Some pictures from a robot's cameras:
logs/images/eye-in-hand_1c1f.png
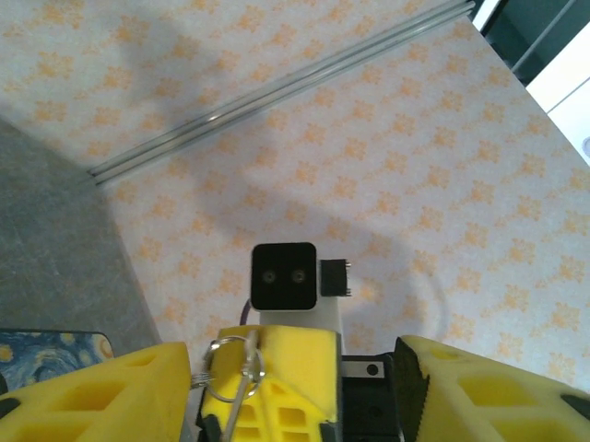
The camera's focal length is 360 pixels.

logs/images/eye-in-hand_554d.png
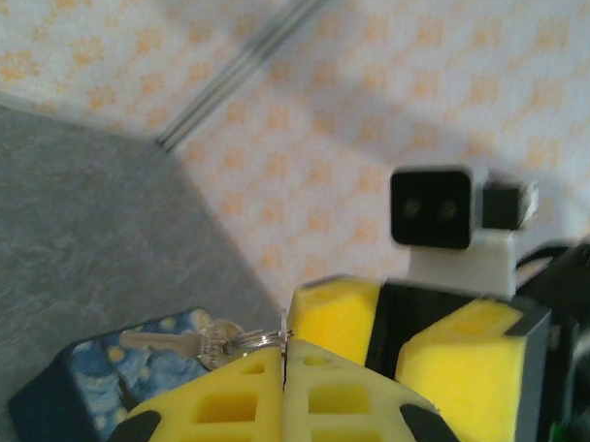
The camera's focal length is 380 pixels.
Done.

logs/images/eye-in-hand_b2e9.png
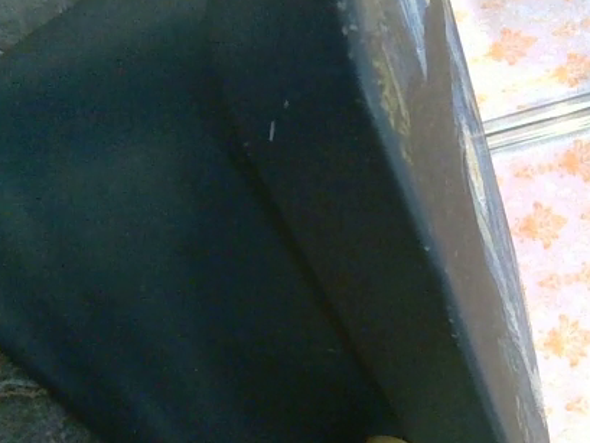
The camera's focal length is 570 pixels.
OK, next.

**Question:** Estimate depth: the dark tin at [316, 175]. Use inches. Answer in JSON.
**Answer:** {"estimate_in": 2.3}

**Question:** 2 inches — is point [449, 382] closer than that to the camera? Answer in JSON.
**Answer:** {"estimate": false}

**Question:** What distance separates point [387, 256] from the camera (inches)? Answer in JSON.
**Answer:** {"estimate_in": 2.5}

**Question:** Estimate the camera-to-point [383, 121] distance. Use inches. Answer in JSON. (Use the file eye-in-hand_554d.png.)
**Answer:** {"estimate_in": 27.8}

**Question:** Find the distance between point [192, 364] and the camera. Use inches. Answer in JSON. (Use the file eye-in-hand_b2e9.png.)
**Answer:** {"estimate_in": 3.4}

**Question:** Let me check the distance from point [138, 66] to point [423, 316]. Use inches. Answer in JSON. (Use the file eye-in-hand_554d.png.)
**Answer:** {"estimate_in": 24.4}

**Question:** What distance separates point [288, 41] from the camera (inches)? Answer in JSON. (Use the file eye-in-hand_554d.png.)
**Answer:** {"estimate_in": 29.7}

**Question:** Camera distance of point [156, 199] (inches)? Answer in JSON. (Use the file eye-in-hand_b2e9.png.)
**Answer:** {"estimate_in": 2.8}

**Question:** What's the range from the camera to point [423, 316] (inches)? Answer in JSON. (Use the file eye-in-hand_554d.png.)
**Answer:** {"estimate_in": 7.0}

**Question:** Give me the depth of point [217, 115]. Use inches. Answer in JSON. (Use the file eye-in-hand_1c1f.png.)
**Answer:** {"estimate_in": 31.5}

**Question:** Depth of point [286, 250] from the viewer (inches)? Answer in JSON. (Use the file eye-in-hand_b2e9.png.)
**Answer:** {"estimate_in": 2.7}

